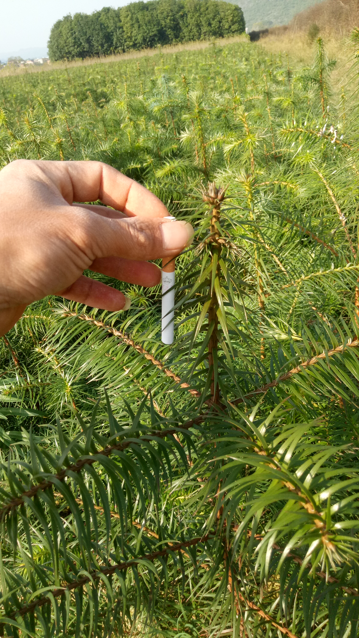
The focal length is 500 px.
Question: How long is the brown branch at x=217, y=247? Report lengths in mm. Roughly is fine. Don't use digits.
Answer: one hundred forty-five millimetres

